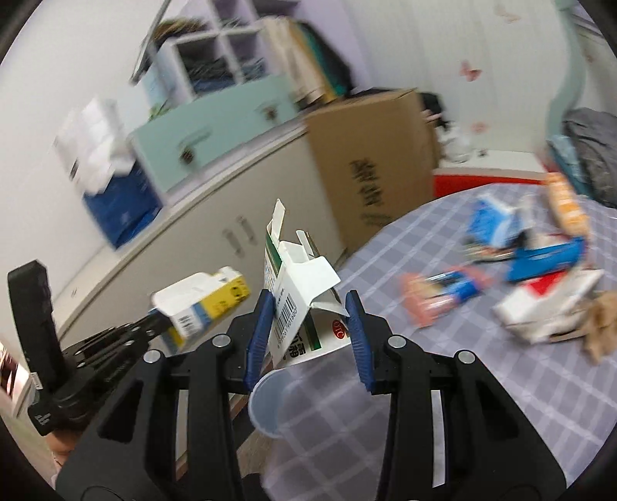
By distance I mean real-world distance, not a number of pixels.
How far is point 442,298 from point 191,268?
0.666m

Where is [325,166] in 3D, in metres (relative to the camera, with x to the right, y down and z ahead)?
(0.071, -0.313, 1.015)

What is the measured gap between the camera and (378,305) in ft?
0.764

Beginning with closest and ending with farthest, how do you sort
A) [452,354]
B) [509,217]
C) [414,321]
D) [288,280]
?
[288,280] → [452,354] → [414,321] → [509,217]

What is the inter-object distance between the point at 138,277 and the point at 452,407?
2.273 feet

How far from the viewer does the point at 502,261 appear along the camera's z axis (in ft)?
0.671

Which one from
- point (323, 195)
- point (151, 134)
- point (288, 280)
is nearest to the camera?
point (288, 280)

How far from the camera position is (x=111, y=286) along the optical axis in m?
0.451

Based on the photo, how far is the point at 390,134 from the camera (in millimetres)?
761

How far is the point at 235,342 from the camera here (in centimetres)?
7.9

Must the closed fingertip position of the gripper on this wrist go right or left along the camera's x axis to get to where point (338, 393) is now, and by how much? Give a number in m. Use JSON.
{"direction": "right", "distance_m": 0.023}

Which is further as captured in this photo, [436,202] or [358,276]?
[436,202]

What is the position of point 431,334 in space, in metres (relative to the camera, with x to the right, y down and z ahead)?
(0.110, 0.088, 0.182)

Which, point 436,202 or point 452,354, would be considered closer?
point 452,354

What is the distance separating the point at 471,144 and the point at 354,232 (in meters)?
0.941

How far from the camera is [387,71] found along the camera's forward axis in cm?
113.4

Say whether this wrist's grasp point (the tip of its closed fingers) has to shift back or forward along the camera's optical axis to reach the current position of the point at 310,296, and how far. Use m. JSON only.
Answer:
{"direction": "back", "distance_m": 0.032}

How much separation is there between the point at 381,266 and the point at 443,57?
1.389 m

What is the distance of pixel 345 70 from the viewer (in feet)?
3.482

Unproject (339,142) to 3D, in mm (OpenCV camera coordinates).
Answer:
(120, -380, 897)

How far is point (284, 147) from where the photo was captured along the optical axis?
0.893m

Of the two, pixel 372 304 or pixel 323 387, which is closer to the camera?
pixel 323 387

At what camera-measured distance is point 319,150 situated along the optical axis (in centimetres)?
97.6

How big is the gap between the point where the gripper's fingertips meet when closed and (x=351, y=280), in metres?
0.154

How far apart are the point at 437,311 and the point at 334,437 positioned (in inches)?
5.54

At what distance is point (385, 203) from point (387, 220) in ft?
0.286

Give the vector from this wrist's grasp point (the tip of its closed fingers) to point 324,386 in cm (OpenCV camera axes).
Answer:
(1.2, 9.4, 5.0)
